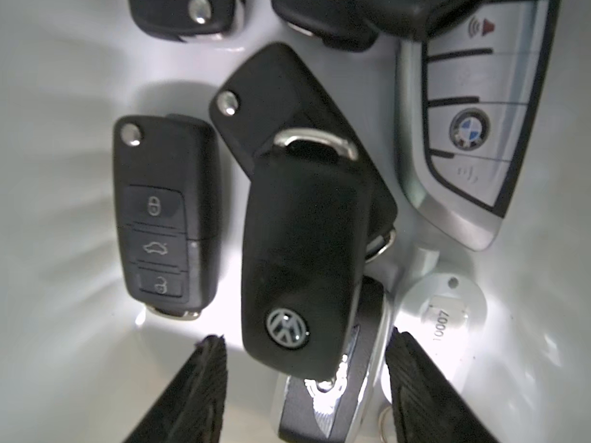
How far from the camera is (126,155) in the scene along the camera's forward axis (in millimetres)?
112

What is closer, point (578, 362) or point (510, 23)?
point (510, 23)

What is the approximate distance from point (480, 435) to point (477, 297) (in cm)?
6.4

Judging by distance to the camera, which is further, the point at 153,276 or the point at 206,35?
the point at 153,276

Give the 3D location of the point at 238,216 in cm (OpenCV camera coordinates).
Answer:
(-2.3, -0.2, 13.2)

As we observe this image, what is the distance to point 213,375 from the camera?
9.8 cm

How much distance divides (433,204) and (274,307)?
0.207 ft

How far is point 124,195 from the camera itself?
0.117 metres

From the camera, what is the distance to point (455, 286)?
118 mm

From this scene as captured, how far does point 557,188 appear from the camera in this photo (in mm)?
107

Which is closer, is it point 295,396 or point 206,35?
point 206,35

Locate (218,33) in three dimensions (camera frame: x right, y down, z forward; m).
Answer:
(-0.024, -0.056, 0.101)

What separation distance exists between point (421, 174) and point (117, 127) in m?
0.104

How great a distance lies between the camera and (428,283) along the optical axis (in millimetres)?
118

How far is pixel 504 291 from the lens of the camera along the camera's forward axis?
0.383 ft

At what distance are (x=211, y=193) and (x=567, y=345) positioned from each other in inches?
5.50

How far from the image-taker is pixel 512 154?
0.104 m
